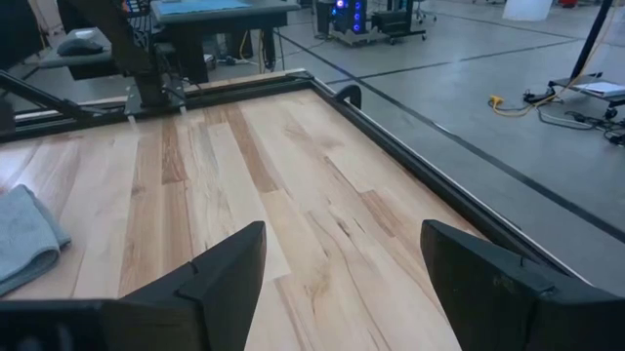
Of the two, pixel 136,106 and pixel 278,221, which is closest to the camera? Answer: pixel 278,221
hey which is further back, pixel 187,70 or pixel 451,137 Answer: pixel 451,137
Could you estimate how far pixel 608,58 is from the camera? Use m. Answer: 3.266
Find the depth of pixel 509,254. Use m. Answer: 0.077
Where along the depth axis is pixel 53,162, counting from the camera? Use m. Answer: 0.554
